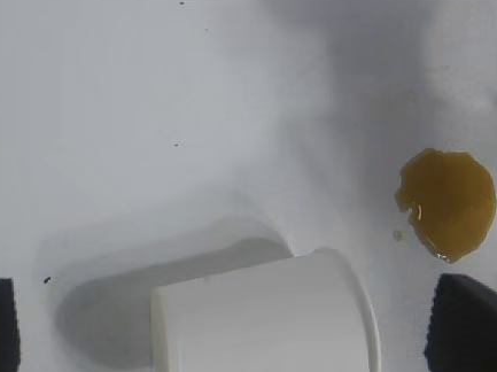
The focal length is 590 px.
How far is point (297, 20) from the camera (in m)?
0.279
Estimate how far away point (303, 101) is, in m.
0.281
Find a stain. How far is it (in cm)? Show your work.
Location: (448, 203)
Edge pixels: (420, 152), (480, 245)
Apparent size = sqrt((480 - 420)^2 + (245 - 152)^2) = 111 px
Actual size ≈ 6.1 cm
Distance = focal length * actual size / apparent size = 590 * 6.1 / 111 = 32.4 cm
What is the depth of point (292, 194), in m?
0.279
